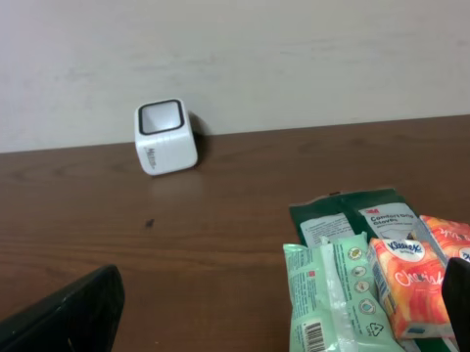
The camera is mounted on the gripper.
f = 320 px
how much to move the arm left or right and up or down so it lines up with the pale green wipes pack at pixel [334, 292]
Report lengths in mm. Use a full sentence.
=> 45 mm to the right and 122 mm down should do it.
How far must the end effector move forward until its tips are level with the white scanner at pixel [167, 137]? Report lengths in mm. Tell me briefly.
=> Estimated 391 mm.
Along the approach axis only, how far from the fingertips to the dark green package at pixel [348, 211]? Report lengths in mm. Tell me briefly.
=> It's 248 mm.
Camera-to-pale green wipes pack at pixel [334, 292] range? Report lengths in mm. Tell me briefly.
=> It's roughly 255 mm from the lens.
In which lateral direction, left or right, does the dark green package at pixel [348, 211] sit relative to the gripper? Tell me briefly.
=> Right for the dark green package at pixel [348, 211].
Is the white scanner at pixel [167, 137] on the left or right of the gripper as seen in the photo? Tell me briefly.
=> Left, that's it.
